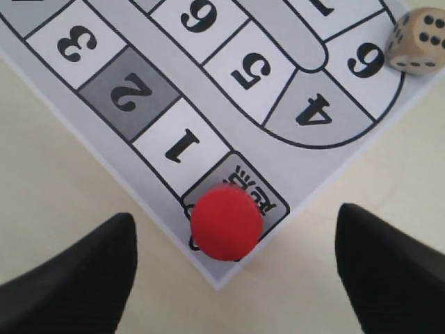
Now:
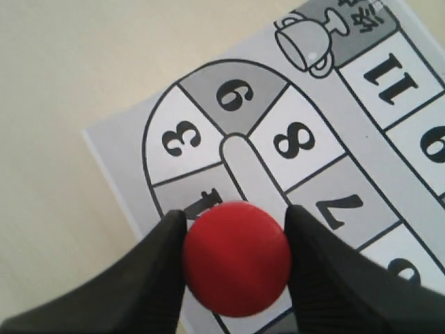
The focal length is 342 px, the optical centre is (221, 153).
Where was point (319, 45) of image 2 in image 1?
out of view
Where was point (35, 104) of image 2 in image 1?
out of view
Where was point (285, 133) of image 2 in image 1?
out of view
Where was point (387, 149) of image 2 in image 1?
out of view
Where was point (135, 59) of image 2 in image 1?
out of view
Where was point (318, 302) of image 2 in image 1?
on the gripper
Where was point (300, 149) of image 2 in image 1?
out of view
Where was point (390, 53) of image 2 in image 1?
out of view
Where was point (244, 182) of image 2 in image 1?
out of view
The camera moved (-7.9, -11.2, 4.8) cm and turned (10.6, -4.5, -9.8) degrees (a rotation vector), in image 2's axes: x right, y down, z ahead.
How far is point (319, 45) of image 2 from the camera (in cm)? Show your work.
In image 1: out of view, so can't triangulate
Depth by eye ~ 21.7 cm
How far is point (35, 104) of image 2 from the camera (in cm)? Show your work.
In image 1: out of view, so can't triangulate
Depth by eye ~ 21.8 cm
